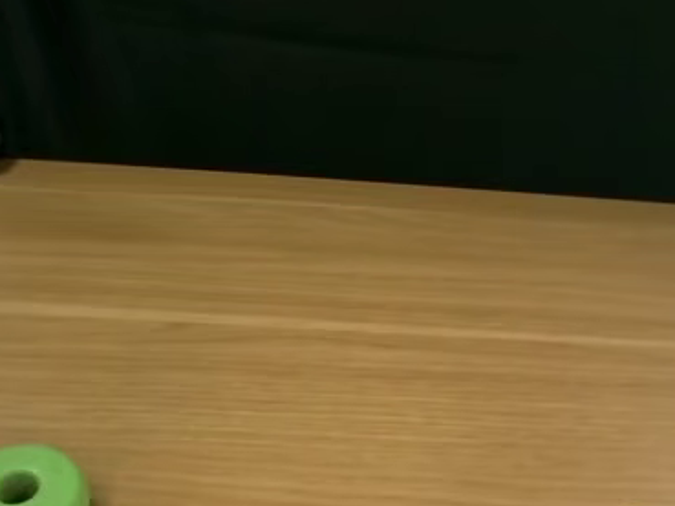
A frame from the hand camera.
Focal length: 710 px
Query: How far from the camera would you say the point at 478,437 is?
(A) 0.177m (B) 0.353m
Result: (B) 0.353m
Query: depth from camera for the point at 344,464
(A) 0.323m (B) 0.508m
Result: (A) 0.323m
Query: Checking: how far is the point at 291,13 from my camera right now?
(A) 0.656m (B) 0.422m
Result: (A) 0.656m
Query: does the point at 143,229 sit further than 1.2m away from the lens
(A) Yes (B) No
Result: (B) No
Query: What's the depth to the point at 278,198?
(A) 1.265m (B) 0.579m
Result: (B) 0.579m
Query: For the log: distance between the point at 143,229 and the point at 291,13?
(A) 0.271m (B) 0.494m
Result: (A) 0.271m
